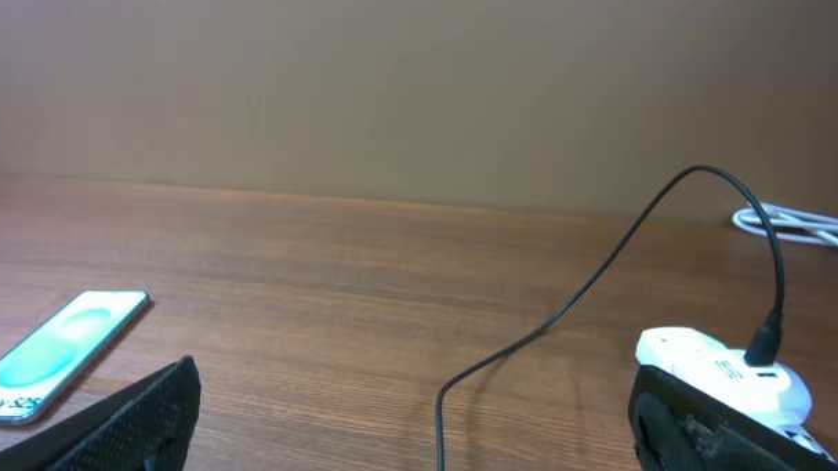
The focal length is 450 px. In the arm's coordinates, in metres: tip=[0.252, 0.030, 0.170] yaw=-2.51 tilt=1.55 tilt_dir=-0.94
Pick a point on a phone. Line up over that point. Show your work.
Phone: pixel (22, 383)
Where the gripper would land: below the picture
Gap right in the picture ≈ -0.282 m
Gap up in the picture ≈ 0.164 m
Picture right, in the arm's axes = (cos(yaw), sin(yaw)) = (cos(-2.51), sin(-2.51)) = (-0.807, -0.590)
Picture up, in the arm's axes = (-sin(yaw), cos(yaw)) = (0.590, -0.807)
Move = gap right × picture right + gap up × picture up = -0.282 × (-0.807, -0.590) + 0.164 × (0.590, -0.807) = (0.324, 0.034) m
New position = tip + move = (0.252, 0.030) + (0.324, 0.034) = (0.576, 0.064) m
Distance to move = √(0.324² + 0.034²) = 0.326 m
Lined up already (within 0.02 m)? 0.326 ≥ 0.02, so no
